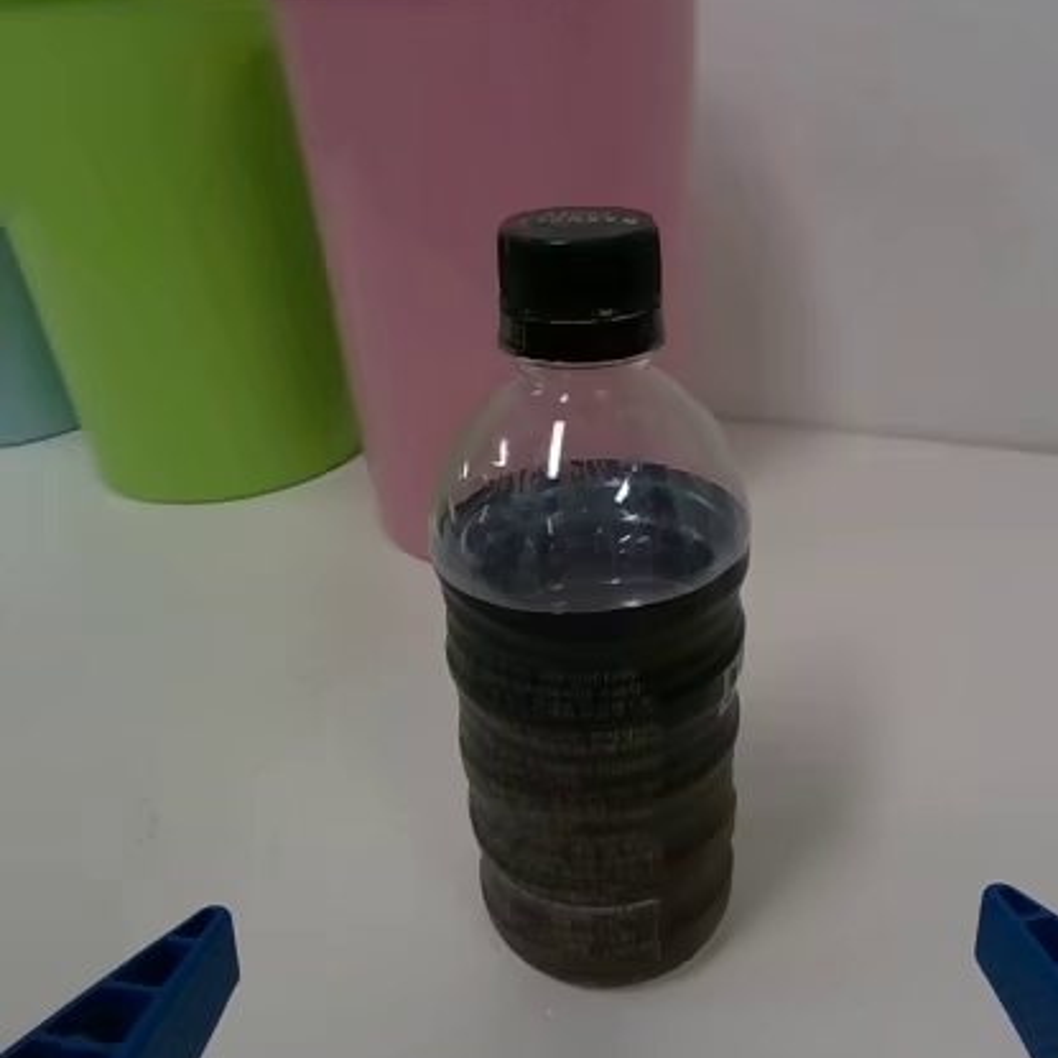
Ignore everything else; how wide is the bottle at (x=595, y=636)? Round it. 6 cm.
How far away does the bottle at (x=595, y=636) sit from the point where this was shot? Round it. 20 cm.
